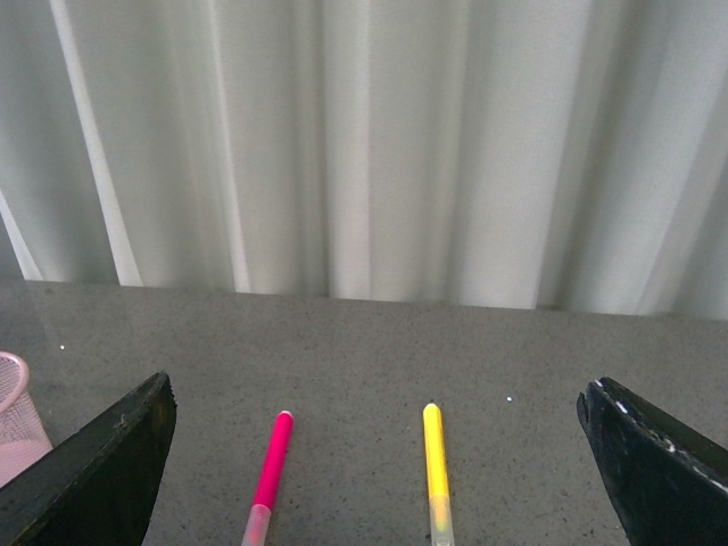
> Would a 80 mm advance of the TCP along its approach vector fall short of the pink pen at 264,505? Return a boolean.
True
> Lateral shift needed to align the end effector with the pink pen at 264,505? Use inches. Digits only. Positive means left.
2.5
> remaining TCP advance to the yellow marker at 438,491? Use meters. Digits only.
0.200
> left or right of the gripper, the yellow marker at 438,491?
right
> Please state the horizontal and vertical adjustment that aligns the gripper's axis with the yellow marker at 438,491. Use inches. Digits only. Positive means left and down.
-3.1, 11.3
